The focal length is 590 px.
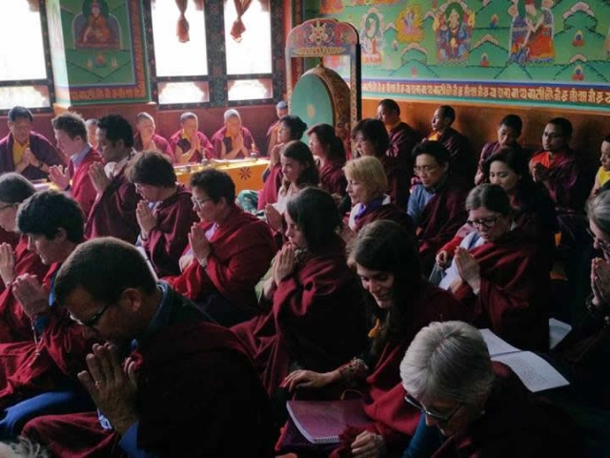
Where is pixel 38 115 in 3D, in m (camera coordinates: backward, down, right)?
(-8.55, -1.65, -3.88)

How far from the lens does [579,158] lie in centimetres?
574

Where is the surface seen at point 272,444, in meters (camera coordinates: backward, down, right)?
(-1.91, 0.70, -0.11)

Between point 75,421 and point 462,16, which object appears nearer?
point 75,421

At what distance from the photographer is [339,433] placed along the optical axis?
216 cm

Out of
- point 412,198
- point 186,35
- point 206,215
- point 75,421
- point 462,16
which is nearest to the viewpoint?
point 75,421

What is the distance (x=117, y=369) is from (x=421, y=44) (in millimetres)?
7194

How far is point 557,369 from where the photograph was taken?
217 cm

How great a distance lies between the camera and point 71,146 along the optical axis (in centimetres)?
507

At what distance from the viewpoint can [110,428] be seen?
83.8 inches

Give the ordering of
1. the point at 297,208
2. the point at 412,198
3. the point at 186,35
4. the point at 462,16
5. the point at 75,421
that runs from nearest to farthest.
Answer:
1. the point at 75,421
2. the point at 297,208
3. the point at 412,198
4. the point at 462,16
5. the point at 186,35

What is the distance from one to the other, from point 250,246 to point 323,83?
10.4 feet

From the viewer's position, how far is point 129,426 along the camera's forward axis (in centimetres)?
177

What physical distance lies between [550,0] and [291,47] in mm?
2838

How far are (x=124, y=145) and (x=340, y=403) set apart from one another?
3183 millimetres

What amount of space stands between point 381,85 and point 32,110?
16.9 ft

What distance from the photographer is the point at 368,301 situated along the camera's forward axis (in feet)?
8.24

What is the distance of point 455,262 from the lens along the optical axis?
3.09 meters

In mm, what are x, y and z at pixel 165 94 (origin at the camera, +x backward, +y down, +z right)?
(-9461, -2158, -2250)

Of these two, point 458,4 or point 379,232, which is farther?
point 458,4

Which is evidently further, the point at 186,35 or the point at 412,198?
the point at 186,35

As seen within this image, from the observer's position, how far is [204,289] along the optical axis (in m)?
3.47

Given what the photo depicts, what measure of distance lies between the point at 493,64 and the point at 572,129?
4.60 ft
